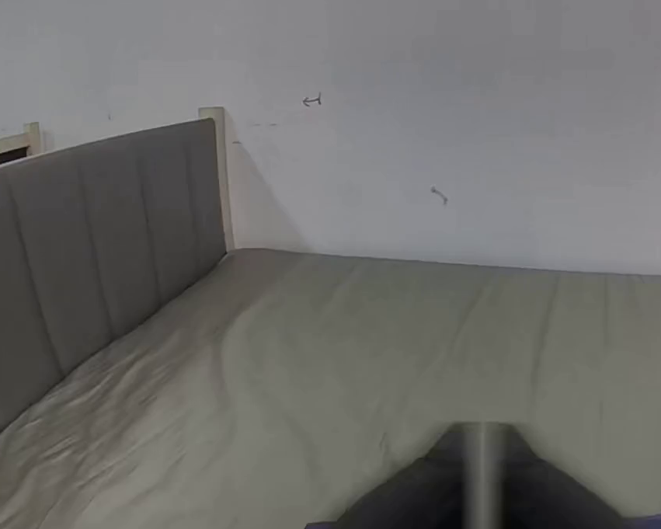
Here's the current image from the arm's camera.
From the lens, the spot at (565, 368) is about 63 cm away.
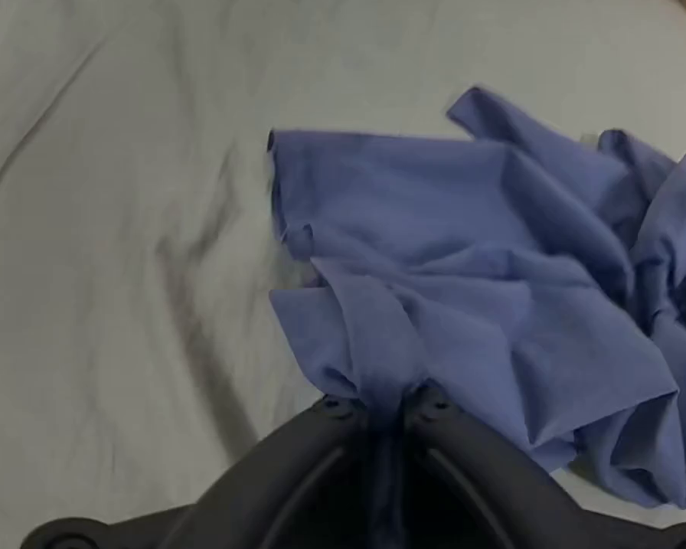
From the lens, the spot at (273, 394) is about 20 cm away.
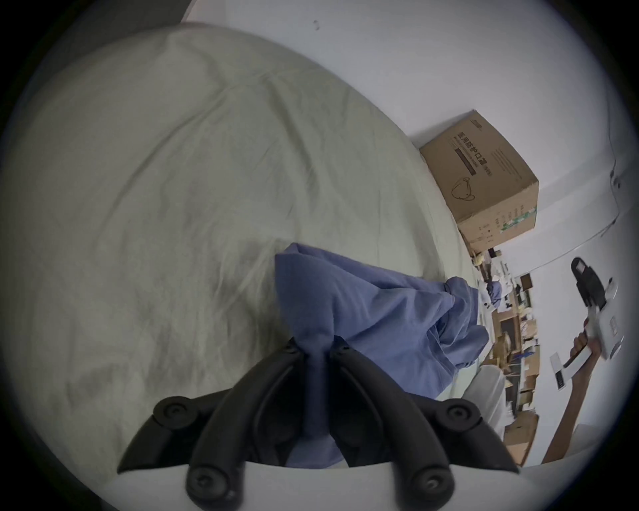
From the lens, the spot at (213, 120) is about 13 cm away.
